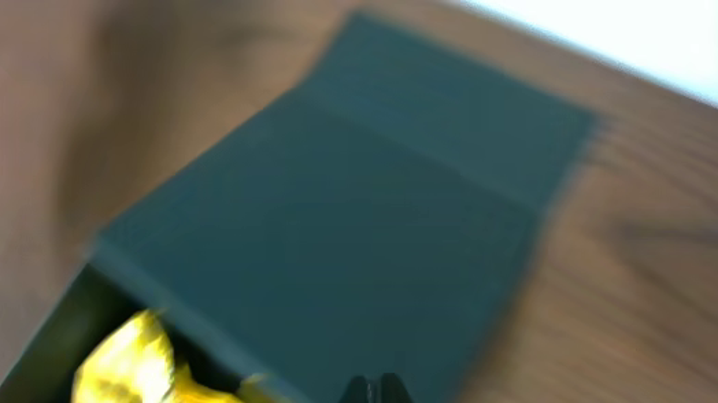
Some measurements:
Input: If a sorter got both items wrong, which would it have put in the 'small' bin: the crinkled yellow foil packet at pixel [121, 388] or the lid?
Output: The lid
Input: With y pointing up, when moving the mouse from the lid to the crinkled yellow foil packet at pixel [121, 388], is the vertical offset positive or negative?
Output: Negative
Input: Along a one-metre shelf, which could you line up fewer of, end to end: the crinkled yellow foil packet at pixel [121, 388] or the lid?
Output: The lid
Input: If you scanned the image starting at its left edge, which would you reach last, the crinkled yellow foil packet at pixel [121, 388] or the lid?
Output: The lid
Input: If this photo were mirrored by mistake, on which side of the crinkled yellow foil packet at pixel [121, 388] would the lid appear, right or left?
Output: Left
